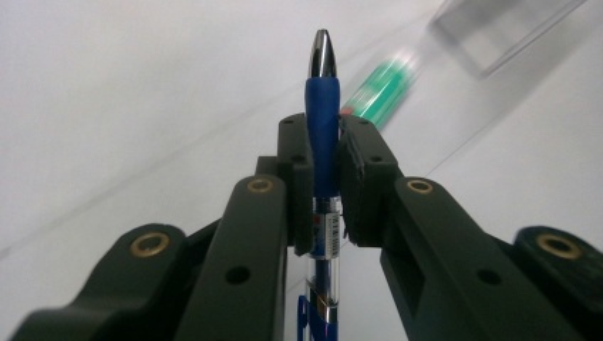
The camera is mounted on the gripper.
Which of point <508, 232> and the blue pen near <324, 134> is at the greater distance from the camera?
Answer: Point <508, 232> is deeper.
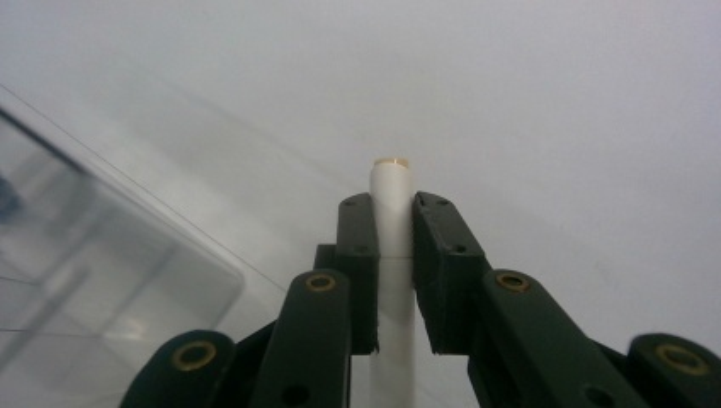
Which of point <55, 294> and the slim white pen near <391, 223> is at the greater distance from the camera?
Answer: Point <55, 294> is deeper.
